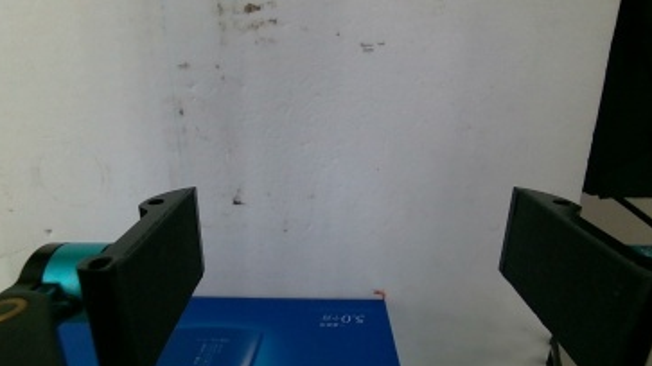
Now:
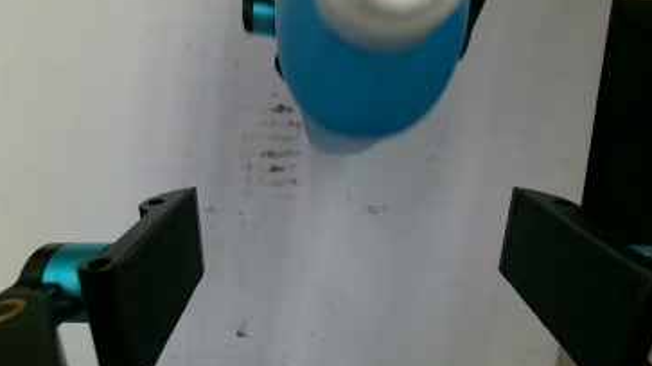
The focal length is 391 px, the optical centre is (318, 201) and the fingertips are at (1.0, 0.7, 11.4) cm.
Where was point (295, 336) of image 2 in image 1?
[295, 199]
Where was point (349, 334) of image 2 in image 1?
[352, 193]
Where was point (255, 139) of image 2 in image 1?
out of view
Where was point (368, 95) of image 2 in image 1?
out of view
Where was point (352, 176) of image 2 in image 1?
[341, 8]
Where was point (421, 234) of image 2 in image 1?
[424, 71]
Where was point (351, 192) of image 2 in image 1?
[341, 28]
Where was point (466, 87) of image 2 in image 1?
out of view
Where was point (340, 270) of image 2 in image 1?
[336, 121]
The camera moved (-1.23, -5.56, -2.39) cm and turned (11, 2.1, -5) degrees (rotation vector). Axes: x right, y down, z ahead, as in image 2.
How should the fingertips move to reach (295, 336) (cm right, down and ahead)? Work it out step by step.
Same point in image 1: (295, 199)
Lens distortion: small
With the camera's turn undone = (295, 199) rotated by (-11, -2.1, 5) degrees = (277, 272)
Parallax in y = 272 − 336 = -64 px
Pixels from centre = 272 − 201 = 71 px
Depth = (focal length × move down − pixels from centre × move ahead) / parallax = (391 × (-5.56) − 71 × (-2.39)) / (-64) = (-2173.96 − (-169.69)) / (-64) = -2004.27 / (-64) = 31.3 cm
Right of the camera = (x − centre x) × depth / focal length = (295 − 318) × 31.3 / 391 = -1.8 cm
Down from the camera = (y − centre y) × depth / focal length = (336 − 201) × 31.3 / 391 = 10.8 cm
Offset = (right, down, depth) − fingertips = (-1.8, 10.8, 31.3) − (1.0, 0.7, 11.4) = (-2.8, 10.1, 19.9) cm
Would closing now pinch that exact spot? no
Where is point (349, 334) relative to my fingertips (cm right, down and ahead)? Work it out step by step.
Same point in image 1: (352, 193)
Lens distortion: small
With the camera's turn undone = (352, 193) rotated by (-11, -2.1, 5) degrees = (335, 271)
Parallax in y = 271 − 334 = -63 px
Pixels from centre = 271 − 201 = 70 px
Depth = (focal length × move down − pixels from centre × move ahead) / parallax = (391 × (-5.56) − 70 × (-2.39)) / (-63) = (-2173.96 − (-167.3)) / (-63) = -2006.66 / (-63) = 31.9 cm
Right of the camera = (x − centre x) × depth / focal length = (349 − 318) × 31.9 / 391 = 2.5 cm
Down from the camera = (y − centre y) × depth / focal length = (334 − 201) × 31.9 / 391 = 10.9 cm
Offset = (right, down, depth) − fingertips = (2.5, 10.9, 31.9) − (1.0, 0.7, 11.4) = (1.5, 10.2, 20.5) cm
Would closing now pinch that exact spot? no
